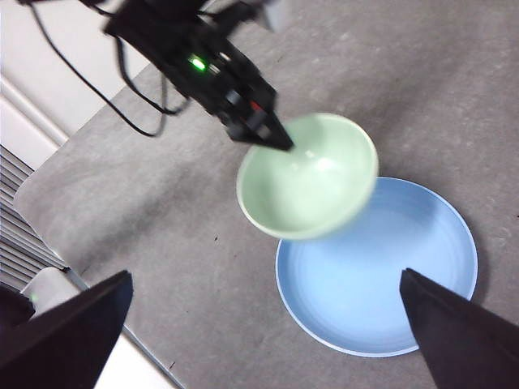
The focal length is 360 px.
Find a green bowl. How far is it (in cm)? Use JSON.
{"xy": [300, 194], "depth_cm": 39.6}
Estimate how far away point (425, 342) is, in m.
0.106
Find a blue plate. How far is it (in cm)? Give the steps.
Location: (339, 279)
Endpoints: (300, 326), (463, 221)
Apparent size = sqrt((463 - 300)**2 + (326 - 221)**2) = 194 px
Real size ~ 19.3 cm
Distance = focal length * real size / apparent size = 360 * 19.3 / 194 = 35.8 cm
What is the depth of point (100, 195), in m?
0.623
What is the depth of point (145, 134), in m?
0.682
